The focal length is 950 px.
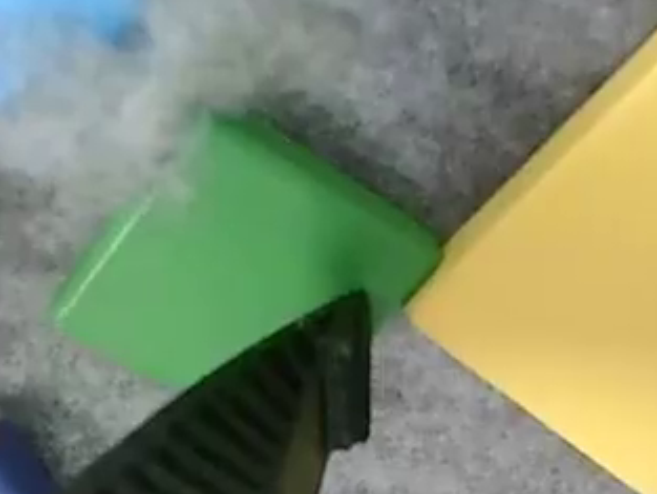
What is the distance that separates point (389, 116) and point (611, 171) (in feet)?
0.088

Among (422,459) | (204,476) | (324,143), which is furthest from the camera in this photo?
(422,459)

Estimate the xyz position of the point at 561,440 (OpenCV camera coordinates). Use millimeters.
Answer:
(33, 27, 134)

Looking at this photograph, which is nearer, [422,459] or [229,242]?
[229,242]

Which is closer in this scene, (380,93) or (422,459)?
(380,93)

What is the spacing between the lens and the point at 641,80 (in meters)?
0.102

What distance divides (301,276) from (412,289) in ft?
0.045

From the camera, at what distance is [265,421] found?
0.102 metres

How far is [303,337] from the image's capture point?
0.111 m

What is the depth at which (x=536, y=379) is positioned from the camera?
0.401 feet

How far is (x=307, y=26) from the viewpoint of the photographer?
0.355 feet

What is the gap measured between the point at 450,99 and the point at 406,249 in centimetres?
1.9

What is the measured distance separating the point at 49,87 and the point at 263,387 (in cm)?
4.1

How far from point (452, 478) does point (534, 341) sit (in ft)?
0.097

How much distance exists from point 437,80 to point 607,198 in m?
0.024

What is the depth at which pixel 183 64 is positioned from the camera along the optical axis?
0.355ft

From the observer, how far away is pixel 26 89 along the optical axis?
0.356 feet

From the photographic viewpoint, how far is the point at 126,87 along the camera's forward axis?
108mm

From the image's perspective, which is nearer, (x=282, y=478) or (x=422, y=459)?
(x=282, y=478)

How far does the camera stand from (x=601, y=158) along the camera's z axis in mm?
107

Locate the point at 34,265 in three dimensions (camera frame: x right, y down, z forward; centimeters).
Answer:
(-3.8, 0.2, 12.8)

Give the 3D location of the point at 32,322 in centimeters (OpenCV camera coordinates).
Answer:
(-4.0, 1.0, 13.3)

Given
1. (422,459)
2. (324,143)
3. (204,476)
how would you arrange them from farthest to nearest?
(422,459)
(324,143)
(204,476)
